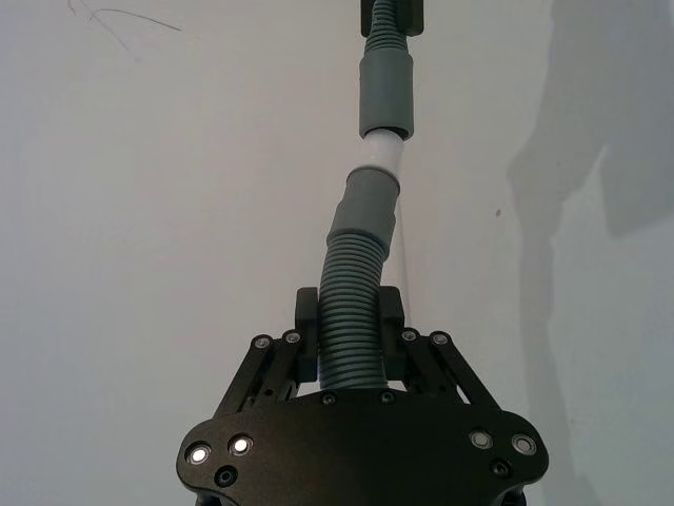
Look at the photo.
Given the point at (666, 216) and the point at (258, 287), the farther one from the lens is the point at (258, 287).
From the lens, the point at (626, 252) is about 19.7 centimeters away.
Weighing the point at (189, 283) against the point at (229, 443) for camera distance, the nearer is the point at (229, 443).
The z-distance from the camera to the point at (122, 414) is 42.0 centimeters.
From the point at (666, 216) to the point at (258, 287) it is 34.3 centimeters.
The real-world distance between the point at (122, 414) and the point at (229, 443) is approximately 38.5 centimeters.
